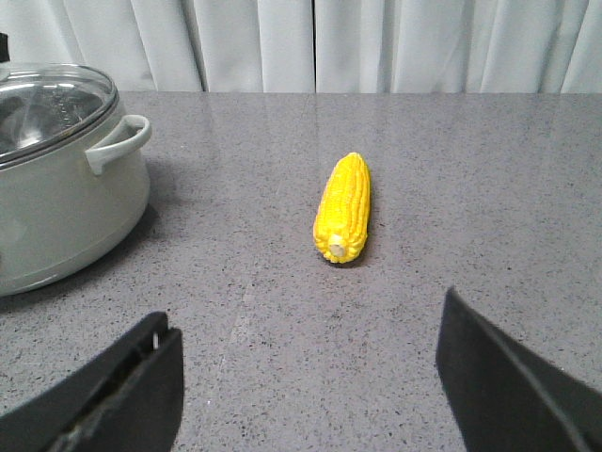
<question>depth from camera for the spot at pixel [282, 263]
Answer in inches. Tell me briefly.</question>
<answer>The camera is 17.6 inches from the spot at pixel [282, 263].</answer>
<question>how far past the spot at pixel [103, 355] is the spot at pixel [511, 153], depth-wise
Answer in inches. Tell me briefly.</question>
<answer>19.8 inches farther.</answer>
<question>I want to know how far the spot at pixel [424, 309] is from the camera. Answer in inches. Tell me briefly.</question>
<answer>Approximately 15.4 inches.</answer>
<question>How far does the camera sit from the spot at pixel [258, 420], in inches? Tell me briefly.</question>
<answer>It's 12.6 inches away.</answer>
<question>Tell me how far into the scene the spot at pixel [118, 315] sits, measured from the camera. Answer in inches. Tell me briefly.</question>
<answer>It's 15.9 inches away.</answer>
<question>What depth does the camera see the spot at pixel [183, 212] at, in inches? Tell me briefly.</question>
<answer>It's roughly 20.7 inches from the lens.</answer>
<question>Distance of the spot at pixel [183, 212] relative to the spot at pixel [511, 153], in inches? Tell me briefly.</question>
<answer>16.3 inches</answer>
